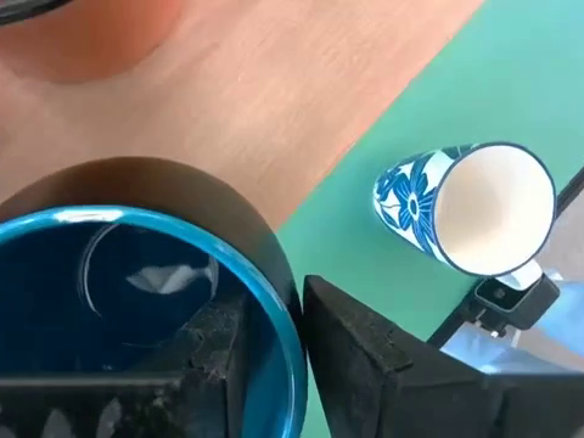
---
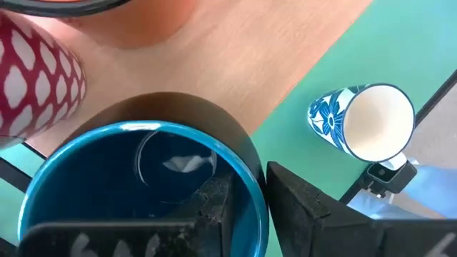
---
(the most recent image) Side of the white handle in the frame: right.
